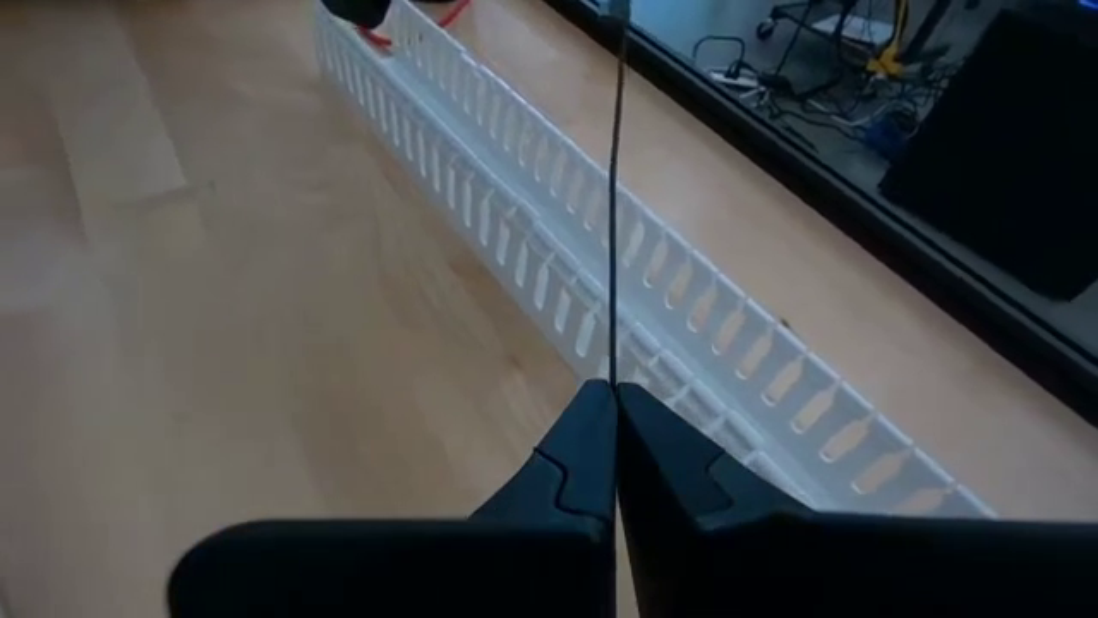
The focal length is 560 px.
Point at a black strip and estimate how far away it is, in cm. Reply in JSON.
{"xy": [1047, 354], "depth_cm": 26.9}
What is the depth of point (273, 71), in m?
0.34
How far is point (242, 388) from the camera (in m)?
0.20
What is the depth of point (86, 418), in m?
0.19
